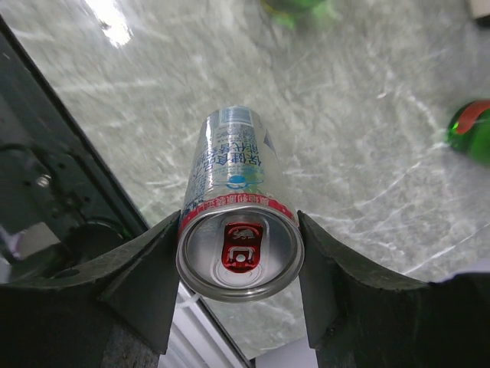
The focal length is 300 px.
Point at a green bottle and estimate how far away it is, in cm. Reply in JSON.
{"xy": [468, 134], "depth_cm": 28.6}
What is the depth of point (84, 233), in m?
0.292
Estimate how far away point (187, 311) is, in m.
0.375
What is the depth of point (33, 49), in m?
0.261
